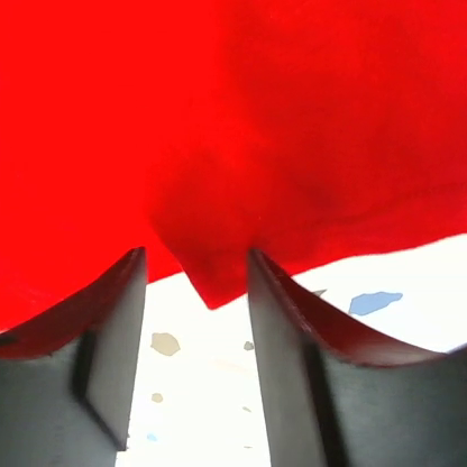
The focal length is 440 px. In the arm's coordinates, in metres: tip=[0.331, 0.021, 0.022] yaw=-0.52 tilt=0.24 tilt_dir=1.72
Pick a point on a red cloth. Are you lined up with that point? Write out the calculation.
Red cloth: pixel (58, 99)
Going straight down, the gripper lands at: (200, 232)
Error right in the image ≈ -0.044 m
Error up in the image ≈ 0.047 m
Image right, in the arm's axes = (cos(yaw), sin(yaw)) = (cos(-0.52), sin(-0.52)) = (0.868, -0.497)
Image up, in the arm's axes = (-sin(yaw), cos(yaw)) = (0.497, 0.868)
Move = error right * image right + error up * image up = -0.044 * (0.868, -0.497) + 0.047 * (0.497, 0.868) = (-0.015, 0.063) m
Target = tip + move = (0.331, 0.021) + (-0.015, 0.063) = (0.316, 0.084) m
Distance to move = sqrt((-0.015)^2 + 0.063^2) = 0.065 m
Lined up (within 0.02 m)? 0.065 >= 0.02, so no
